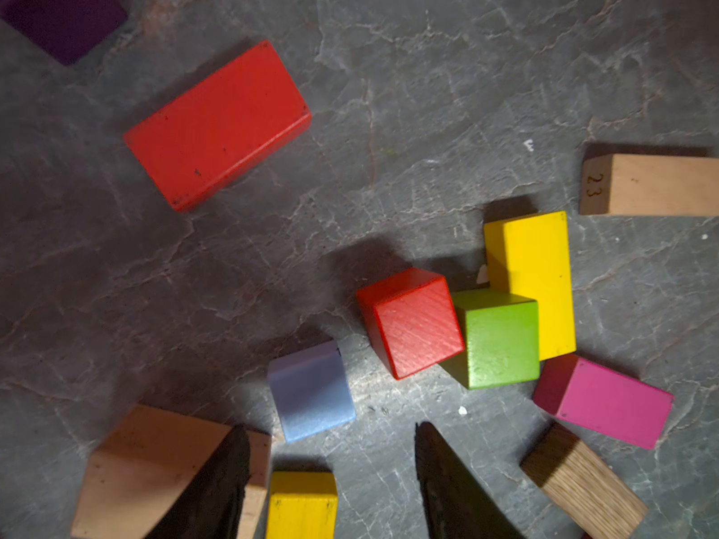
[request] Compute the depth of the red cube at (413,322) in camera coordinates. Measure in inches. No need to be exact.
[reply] Around 4 in.
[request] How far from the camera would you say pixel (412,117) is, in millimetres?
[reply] Around 134 mm.
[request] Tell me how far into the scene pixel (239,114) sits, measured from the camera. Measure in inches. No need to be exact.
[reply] Around 4 in.
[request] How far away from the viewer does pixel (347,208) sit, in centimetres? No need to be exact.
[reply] Around 13 cm.
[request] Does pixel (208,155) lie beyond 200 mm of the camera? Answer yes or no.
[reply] No.
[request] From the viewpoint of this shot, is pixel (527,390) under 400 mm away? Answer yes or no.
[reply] Yes.
